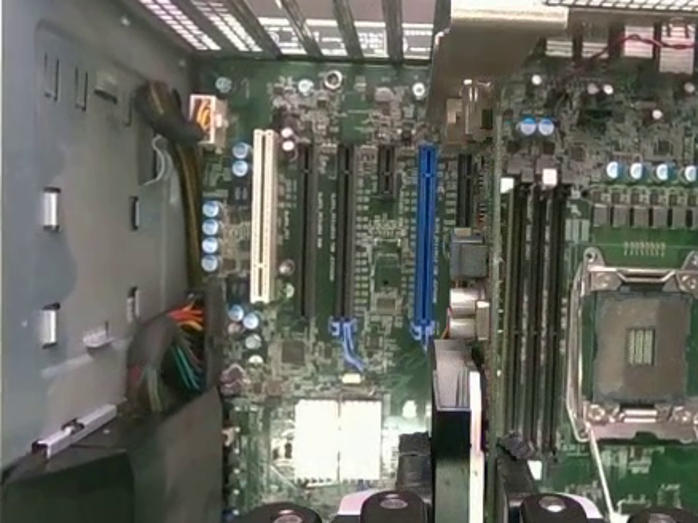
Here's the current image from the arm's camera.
Q1. How much distance lies between the square silver processor chip located at (641, 330) and the motherboard located at (601, 244), point to point? Tell me briefly.
A1. Around 5.0 cm, point to point.

Q2. How wide should I open the fingers to get around the square silver processor chip? Tell me briefly.
A2. Somewhere near 5.1 cm.

